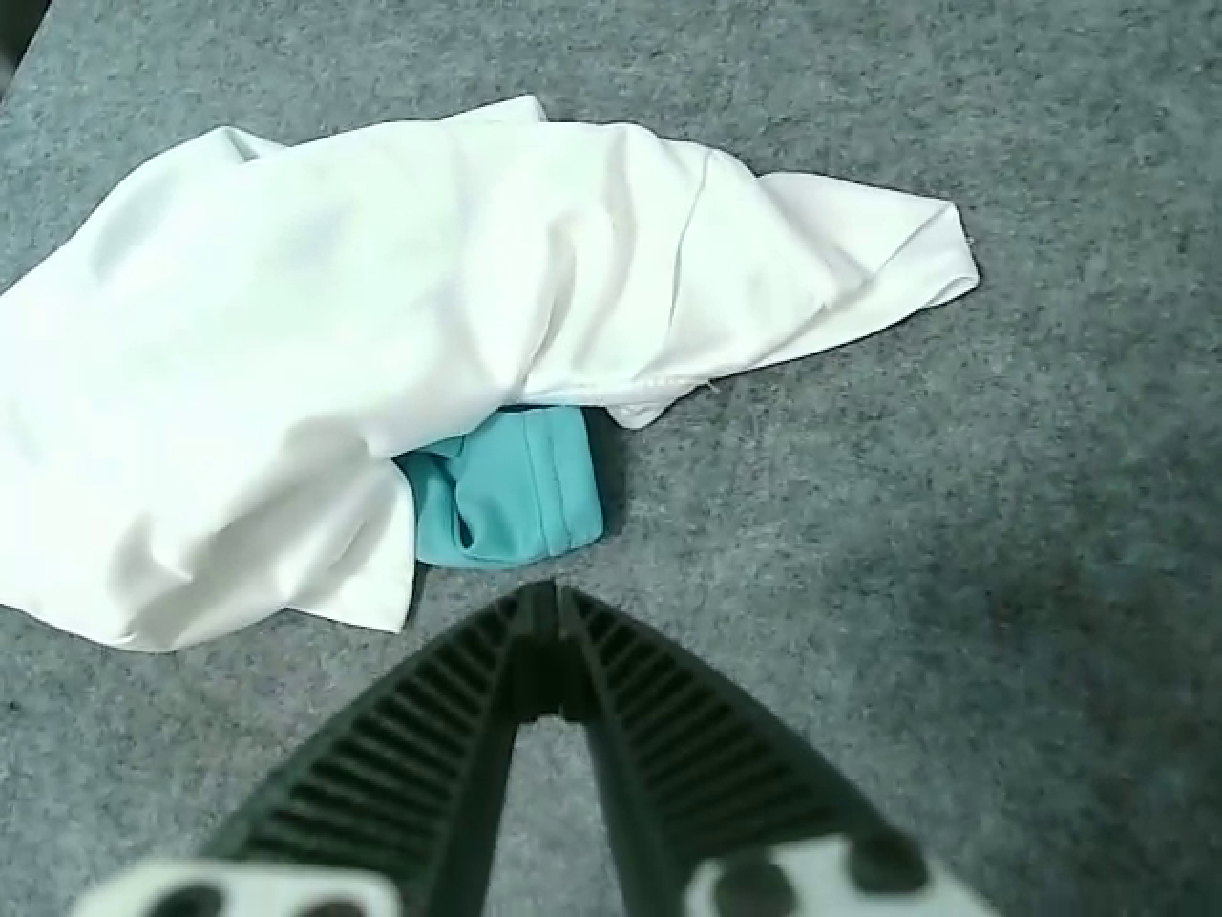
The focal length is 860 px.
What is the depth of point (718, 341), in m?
0.248
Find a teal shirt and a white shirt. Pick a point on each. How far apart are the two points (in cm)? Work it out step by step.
Teal shirt: at (506, 488), depth ≈ 25.3 cm
White shirt: at (346, 325), depth ≈ 24.4 cm
Offset across the image ≈ 6.4 cm
Depth offset = 25.3 - 24.4 = 0.9 cm
Straight-line distance = √(offset across the image² + depth offset²) = √(6.4² + 0.9²) = 6.5 cm
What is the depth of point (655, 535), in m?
0.255
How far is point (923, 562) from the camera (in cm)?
23.3
